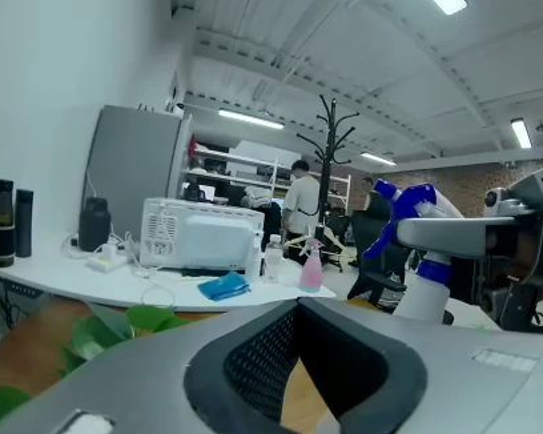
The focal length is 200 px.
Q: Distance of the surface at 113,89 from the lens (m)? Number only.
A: 0.909
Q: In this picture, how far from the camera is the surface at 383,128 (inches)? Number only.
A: 115.2
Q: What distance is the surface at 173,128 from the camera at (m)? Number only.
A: 1.017
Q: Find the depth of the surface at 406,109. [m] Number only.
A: 2.438
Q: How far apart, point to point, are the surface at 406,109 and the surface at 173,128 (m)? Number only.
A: 3.214
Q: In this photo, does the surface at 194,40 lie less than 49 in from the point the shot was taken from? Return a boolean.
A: false
